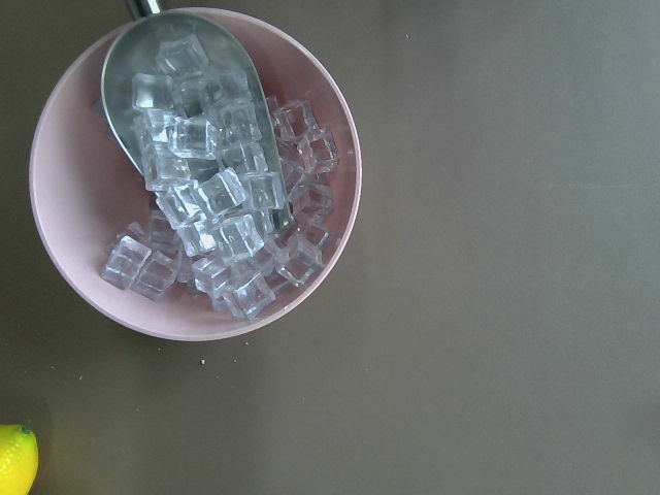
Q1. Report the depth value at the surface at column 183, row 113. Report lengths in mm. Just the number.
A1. 303

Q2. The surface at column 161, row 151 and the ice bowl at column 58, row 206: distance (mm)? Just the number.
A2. 77

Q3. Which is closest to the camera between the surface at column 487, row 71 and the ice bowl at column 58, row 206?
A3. ice bowl at column 58, row 206

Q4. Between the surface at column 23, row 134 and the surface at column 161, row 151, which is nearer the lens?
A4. surface at column 161, row 151

